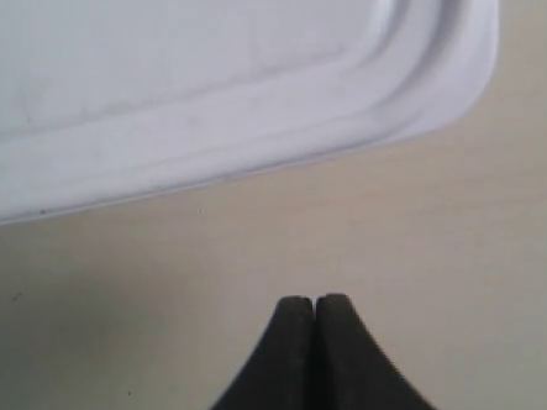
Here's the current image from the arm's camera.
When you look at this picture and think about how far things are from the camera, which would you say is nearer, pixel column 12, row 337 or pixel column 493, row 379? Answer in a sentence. In the depth comparison of pixel column 12, row 337 and pixel column 493, row 379, the closer one is pixel column 493, row 379.
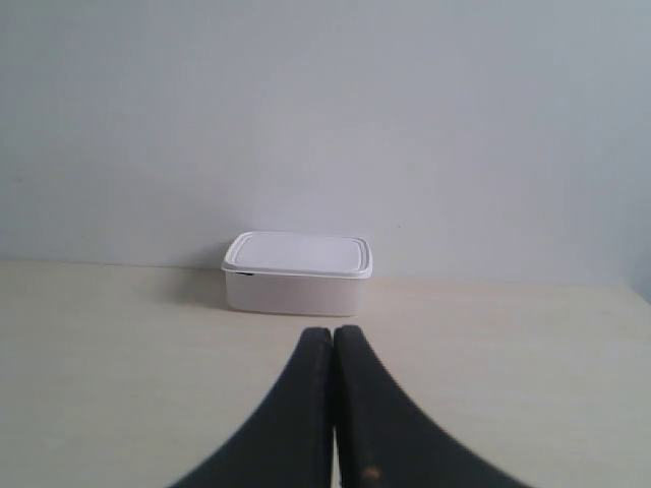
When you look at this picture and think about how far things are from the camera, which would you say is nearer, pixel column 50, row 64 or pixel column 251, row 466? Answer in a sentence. In the depth comparison of pixel column 50, row 64 and pixel column 251, row 466, the closer one is pixel column 251, row 466.
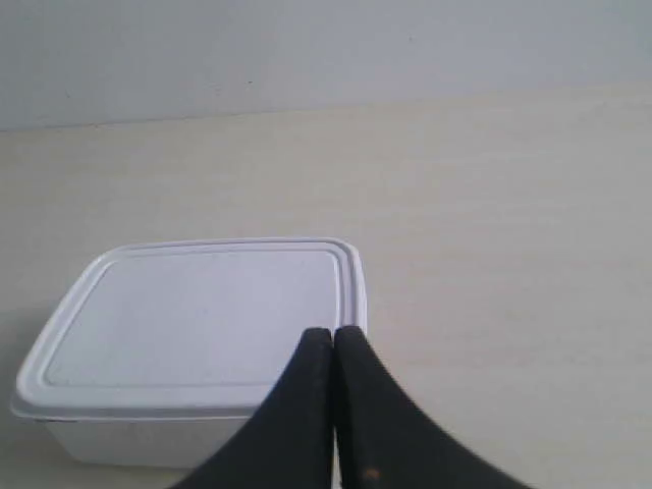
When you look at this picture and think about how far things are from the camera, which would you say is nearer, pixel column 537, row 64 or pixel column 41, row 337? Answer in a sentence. In the depth comparison of pixel column 537, row 64 and pixel column 41, row 337, the closer one is pixel column 41, row 337.
